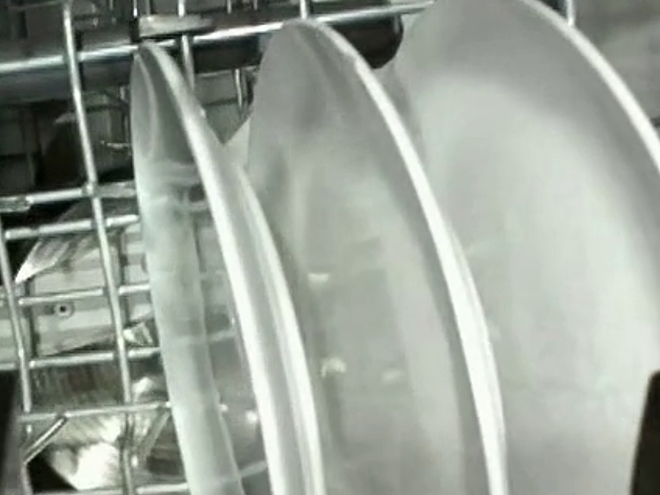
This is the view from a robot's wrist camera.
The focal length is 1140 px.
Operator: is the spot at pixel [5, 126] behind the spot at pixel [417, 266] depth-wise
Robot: yes
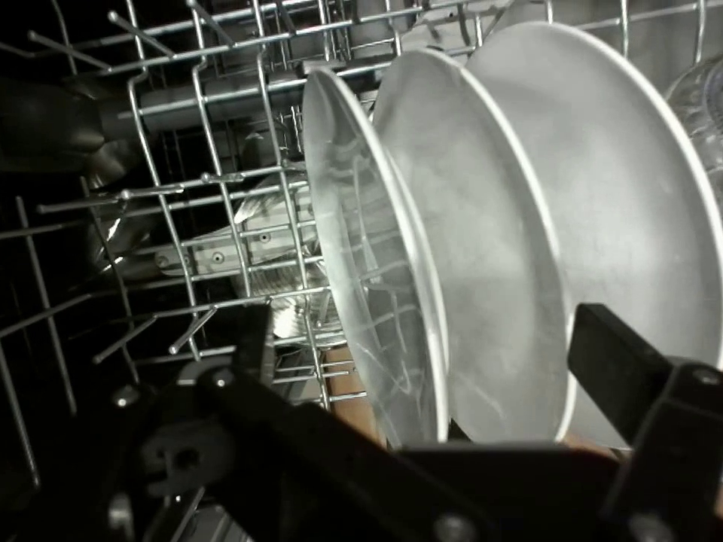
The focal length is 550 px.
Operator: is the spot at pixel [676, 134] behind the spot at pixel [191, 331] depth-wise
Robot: no
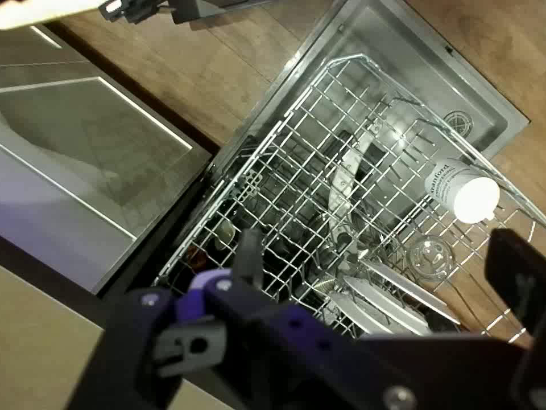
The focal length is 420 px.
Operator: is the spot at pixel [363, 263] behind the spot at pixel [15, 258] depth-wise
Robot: yes
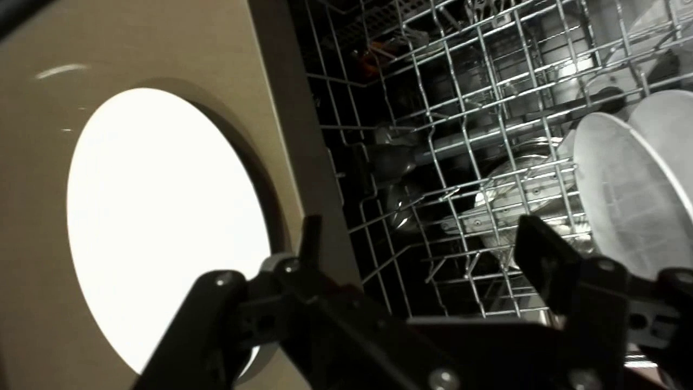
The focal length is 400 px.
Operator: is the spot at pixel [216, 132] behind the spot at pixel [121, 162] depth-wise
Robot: no
